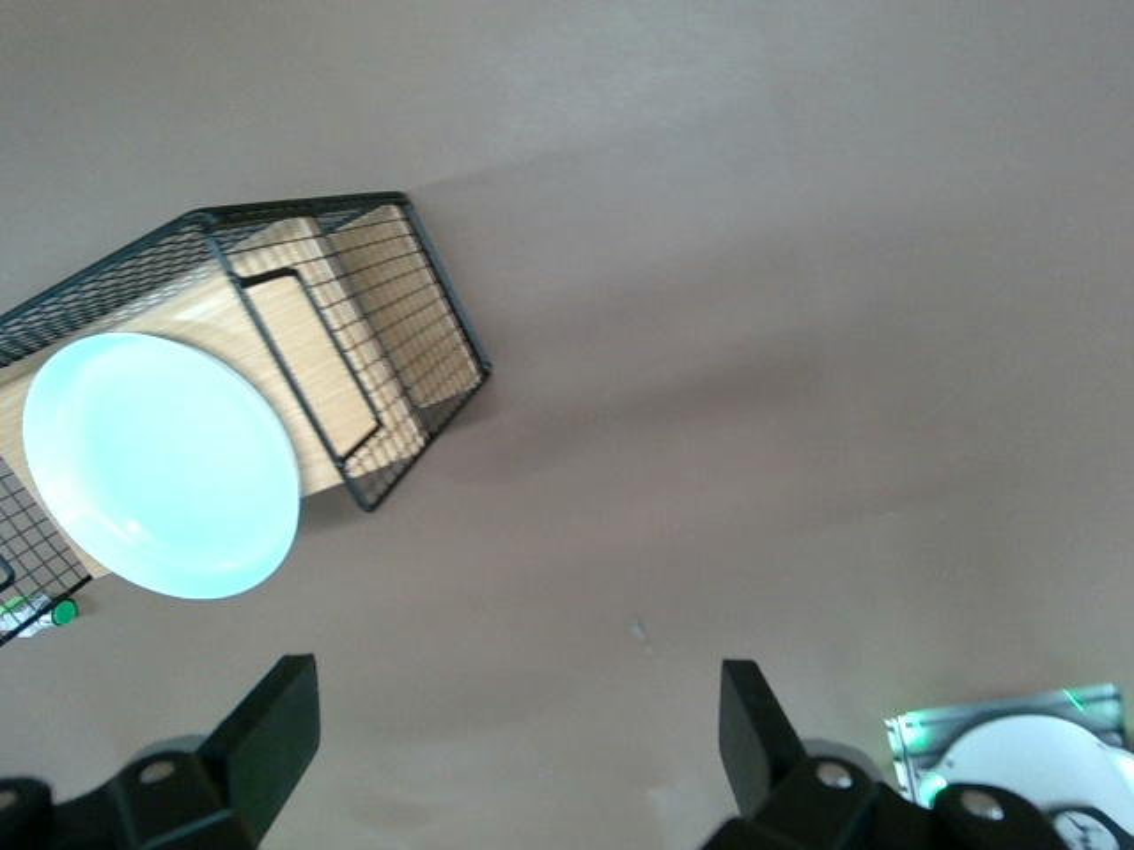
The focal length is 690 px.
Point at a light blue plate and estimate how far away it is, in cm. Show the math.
Position in the image: (162, 464)
Edge pixels: (43, 368), (282, 559)
Size in the image = √((282 - 43)² + (559 - 368)²) = 306 px
True size ≈ 18.7 cm
Depth = focal length · true size / size in the image = 690 · 18.7 / 306 = 42.2 cm
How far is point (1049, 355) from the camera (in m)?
0.50
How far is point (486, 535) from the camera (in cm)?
62.9
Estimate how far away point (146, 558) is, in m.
0.47
